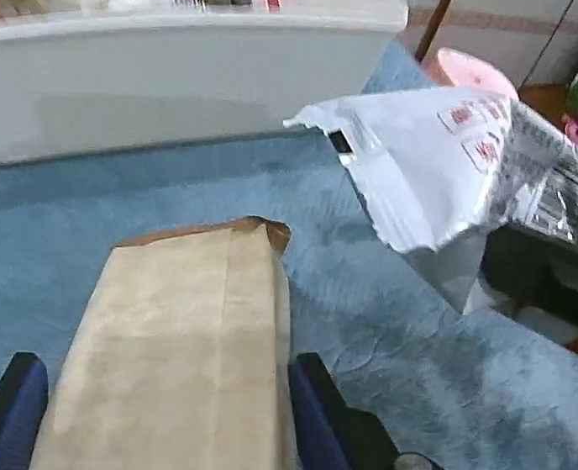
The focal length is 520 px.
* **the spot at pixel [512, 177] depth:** 12 cm
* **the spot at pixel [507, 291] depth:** 12 cm
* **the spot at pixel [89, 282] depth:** 20 cm
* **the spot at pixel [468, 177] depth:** 10 cm
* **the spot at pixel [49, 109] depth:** 21 cm
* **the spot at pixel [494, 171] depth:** 11 cm
